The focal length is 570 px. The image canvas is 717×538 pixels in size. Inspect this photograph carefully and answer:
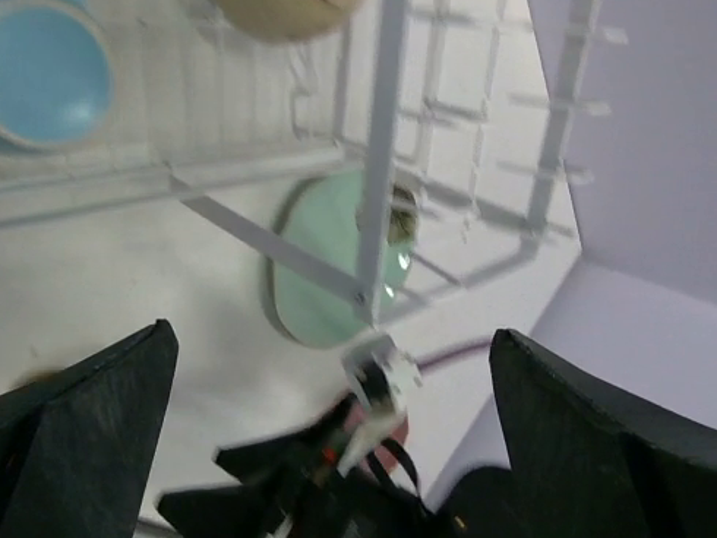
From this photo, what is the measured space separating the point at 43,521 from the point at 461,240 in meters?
0.689

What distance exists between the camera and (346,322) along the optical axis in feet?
2.001

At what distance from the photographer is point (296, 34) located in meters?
0.370

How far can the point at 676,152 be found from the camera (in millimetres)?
734

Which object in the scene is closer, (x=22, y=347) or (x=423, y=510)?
(x=423, y=510)

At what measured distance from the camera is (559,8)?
65.8 cm

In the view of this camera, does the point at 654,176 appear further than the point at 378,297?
Yes

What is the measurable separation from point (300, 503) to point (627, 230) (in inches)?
31.54

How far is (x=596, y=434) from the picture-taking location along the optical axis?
0.277ft

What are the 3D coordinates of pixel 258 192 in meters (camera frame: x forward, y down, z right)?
(0.493, -0.066, -0.086)

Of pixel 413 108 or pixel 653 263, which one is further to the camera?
pixel 653 263

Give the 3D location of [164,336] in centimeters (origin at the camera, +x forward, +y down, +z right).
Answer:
(14.1, 1.7, -4.8)

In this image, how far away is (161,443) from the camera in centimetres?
51.1

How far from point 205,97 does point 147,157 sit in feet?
0.207

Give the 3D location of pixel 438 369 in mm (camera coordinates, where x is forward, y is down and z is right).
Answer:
(828, 144, 115)

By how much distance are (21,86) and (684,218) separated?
86.2 centimetres

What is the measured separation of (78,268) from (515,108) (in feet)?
1.811

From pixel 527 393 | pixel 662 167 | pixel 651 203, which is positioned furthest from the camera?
pixel 651 203

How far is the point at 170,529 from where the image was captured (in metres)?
0.554

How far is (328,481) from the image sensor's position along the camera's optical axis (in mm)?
328

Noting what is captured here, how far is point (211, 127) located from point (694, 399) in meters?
0.853

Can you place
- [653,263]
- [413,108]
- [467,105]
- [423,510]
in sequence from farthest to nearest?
[653,263], [467,105], [413,108], [423,510]

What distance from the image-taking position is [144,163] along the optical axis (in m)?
0.411
